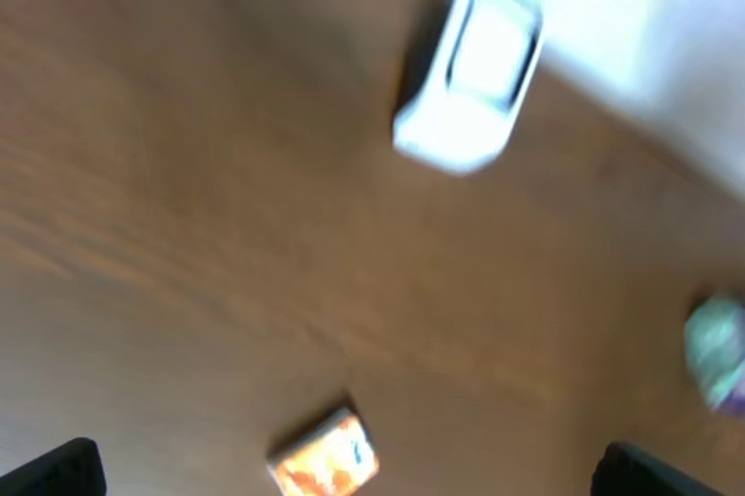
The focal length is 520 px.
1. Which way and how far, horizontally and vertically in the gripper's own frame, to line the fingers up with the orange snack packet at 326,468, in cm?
left by 1.4, then down by 21.8
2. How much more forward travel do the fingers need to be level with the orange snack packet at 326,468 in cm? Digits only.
21.5
